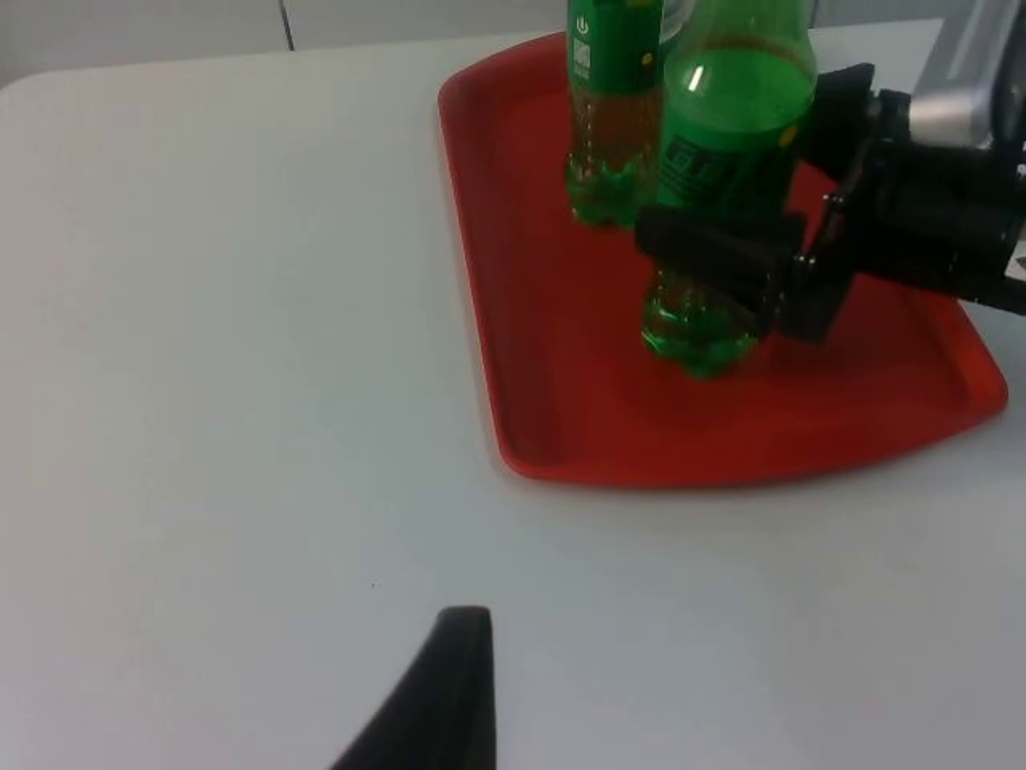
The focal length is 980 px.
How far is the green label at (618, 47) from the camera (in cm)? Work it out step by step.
True size ≈ 4.6 cm
Opposite edges: (568, 47), (658, 47)
Apparent size = 658 - 568 = 90 px
Distance = focal length * true size / apparent size = 980 * 4.6 / 90 = 50.1 cm
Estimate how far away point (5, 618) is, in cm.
43.4
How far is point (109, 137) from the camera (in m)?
0.66
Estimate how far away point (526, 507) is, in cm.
46.6
